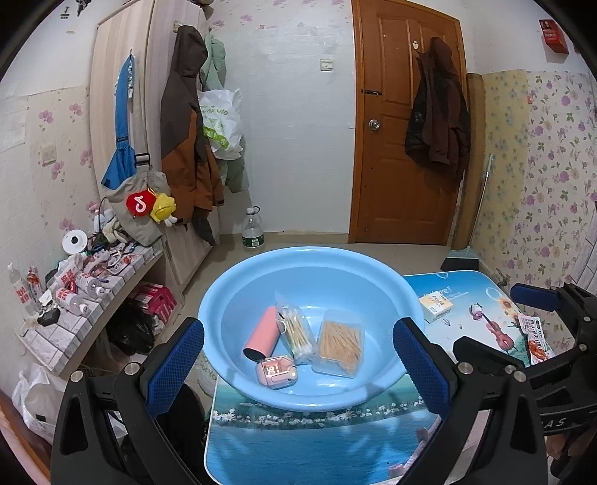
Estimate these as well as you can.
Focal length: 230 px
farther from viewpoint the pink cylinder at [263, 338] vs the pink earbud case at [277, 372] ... pink cylinder
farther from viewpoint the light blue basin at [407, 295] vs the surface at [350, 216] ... surface at [350, 216]
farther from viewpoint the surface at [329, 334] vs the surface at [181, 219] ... surface at [181, 219]
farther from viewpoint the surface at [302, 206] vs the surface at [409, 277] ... surface at [302, 206]
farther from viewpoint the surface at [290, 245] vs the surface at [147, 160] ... surface at [290, 245]
